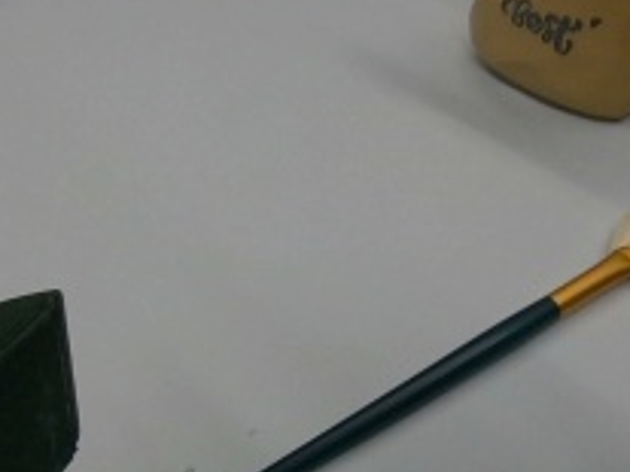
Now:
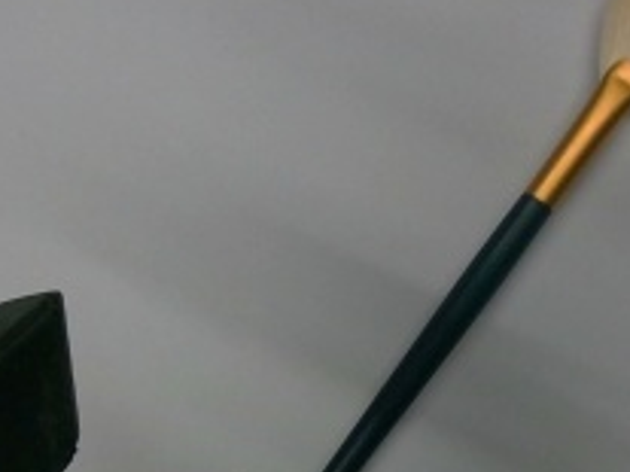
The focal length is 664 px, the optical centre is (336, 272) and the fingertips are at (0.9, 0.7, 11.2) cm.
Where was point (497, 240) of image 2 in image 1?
[518, 316]
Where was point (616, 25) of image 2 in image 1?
[625, 228]
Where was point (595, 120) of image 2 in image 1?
[604, 271]
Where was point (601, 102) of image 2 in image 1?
[608, 263]
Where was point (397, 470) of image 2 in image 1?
[384, 458]
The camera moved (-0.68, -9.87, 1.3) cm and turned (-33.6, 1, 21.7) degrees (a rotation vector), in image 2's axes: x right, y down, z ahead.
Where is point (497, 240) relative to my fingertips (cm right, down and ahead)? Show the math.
Same point in image 1: (518, 316)
Lens distortion: small
With the camera's turn undone = (518, 316) rotated by (33.6, -1, -21.7) degrees = (458, -186)
Disparity in y = -186 - 240 = -426 px
Pixels from centre = -186 - 272 = -458 px
Depth = (focal length × move down - pixels from centre × move ahead) / disparity = (664 × (-9.87) - (-458) × 1.3) / (-426) = (-6553.68 - (-595.4)) / (-426) = -5958.28 / (-426) = 14.0 cm
Right of the camera = (x - centre x) × depth / focal length = (497 - 336) × 14.0 / 664 = 3.4 cm
Down from the camera = (y - centre y) × depth / focal length = (240 - 272) × 14.0 / 664 = -0.7 cm
Offset = (right, down, depth) - fingertips = (3.4, -0.7, 14.0) - (0.9, 0.7, 11.2) = (2.5, -1.4, 2.8) cm
Between the fingers? no
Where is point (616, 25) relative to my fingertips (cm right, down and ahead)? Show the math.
Same point in image 1: (625, 228)
Lens distortion: small
With the camera's turn undone = (625, 228) rotated by (33.6, -1, -21.7) degrees = (563, -376)
Disparity in y = -376 - 25 = -401 px
Pixels from centre = -376 - 272 = -648 px
Depth = (focal length × move down - pixels from centre × move ahead) / disparity = (664 × (-9.87) - (-648) × 1.3) / (-401) = (-6553.68 - (-842.4)) / (-401) = -5711.28 / (-401) = 14.2 cm
Right of the camera = (x - centre x) × depth / focal length = (616 - 336) × 14.2 / 664 = 6.0 cm
Down from the camera = (y - centre y) × depth / focal length = (25 - 272) × 14.2 / 664 = -5.3 cm
Offset = (right, down, depth) - fingertips = (6.0, -5.3, 14.2) - (0.9, 0.7, 11.2) = (5.1, -6.0, 3.0) cm
Between the fingers? no
